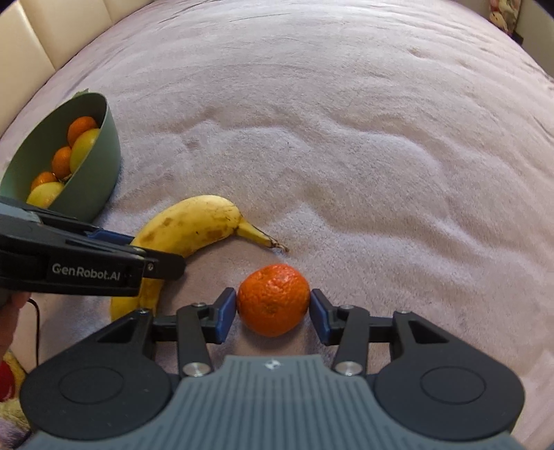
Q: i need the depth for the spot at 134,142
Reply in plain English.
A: Measured from the camera, the spot at 134,142 is 28.1 centimeters away.
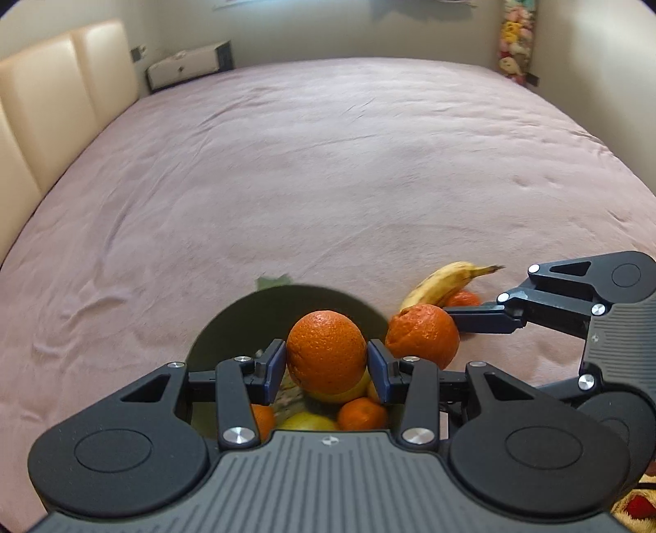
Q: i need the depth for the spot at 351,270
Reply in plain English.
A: Measured from the camera, the spot at 351,270 is 39.5 centimeters away.
